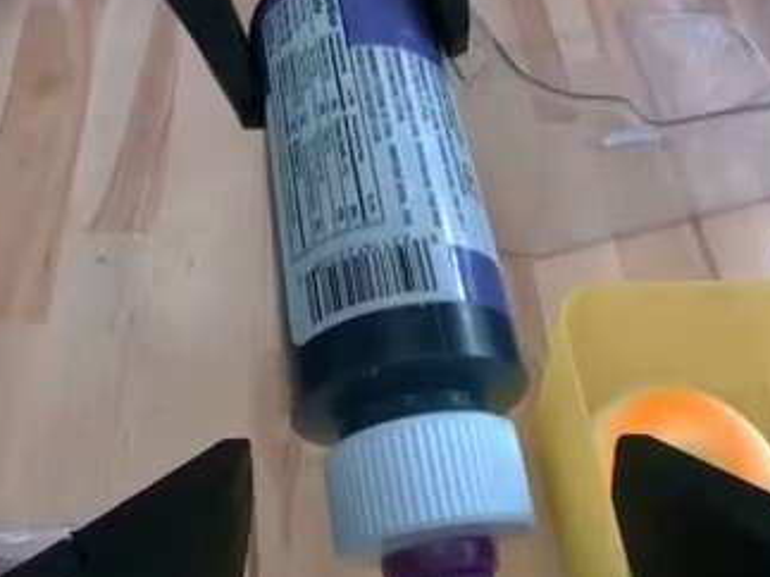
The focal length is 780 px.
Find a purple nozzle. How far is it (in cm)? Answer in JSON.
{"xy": [437, 571], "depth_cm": 9.4}
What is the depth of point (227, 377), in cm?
32.7
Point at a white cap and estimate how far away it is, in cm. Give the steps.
Pixel: (425, 480)
Endpoints: (328, 496), (523, 464)
Apparent size = √((523 − 328)² + (496 − 464)²) = 198 px
True size ≈ 2.5 cm
Depth = focal length × true size / apparent size = 780 × 2.5 / 198 = 9.8 cm
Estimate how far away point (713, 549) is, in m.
0.081
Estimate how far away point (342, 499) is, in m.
0.099
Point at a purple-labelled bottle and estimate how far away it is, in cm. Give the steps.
Pixel: (399, 327)
Endpoints: (293, 370), (515, 345)
Apparent size = √((515 − 293)² + (370 − 345)²) = 223 px
True size ≈ 3.0 cm
Depth = focal length × true size / apparent size = 780 × 3.0 / 223 = 10.5 cm
